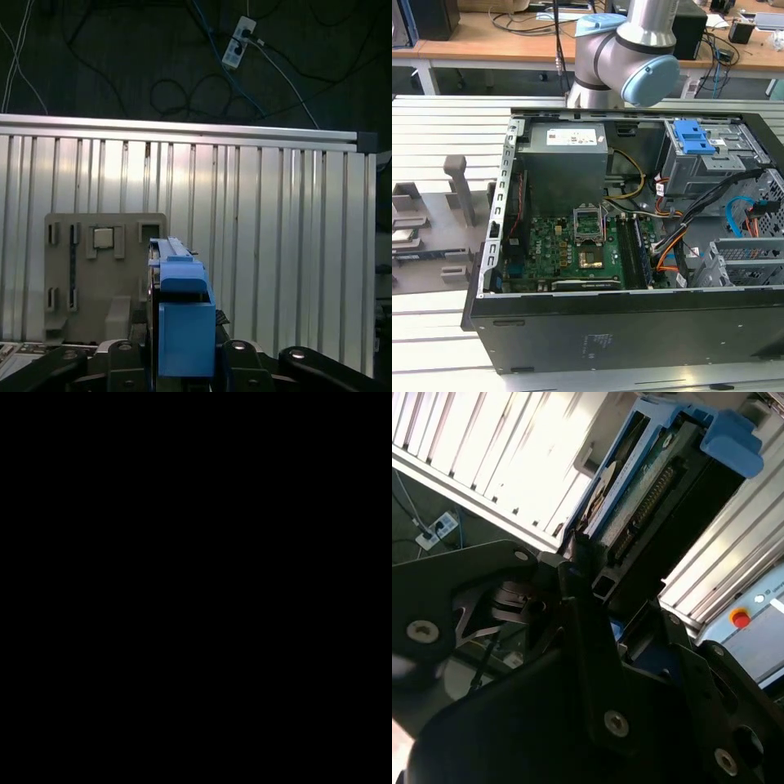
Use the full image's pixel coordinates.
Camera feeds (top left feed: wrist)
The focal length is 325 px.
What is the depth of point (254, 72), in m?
1.447
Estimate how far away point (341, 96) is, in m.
1.464
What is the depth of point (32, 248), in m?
0.558
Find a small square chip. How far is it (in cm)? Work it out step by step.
Location: (105, 237)
Edges: (103, 228), (103, 248)
Apparent size = 248 - 228 = 20 px
Real size ~ 3.4 cm
Depth = focal length * real size / apparent size = 325 * 3.4 / 20 = 55.2 cm
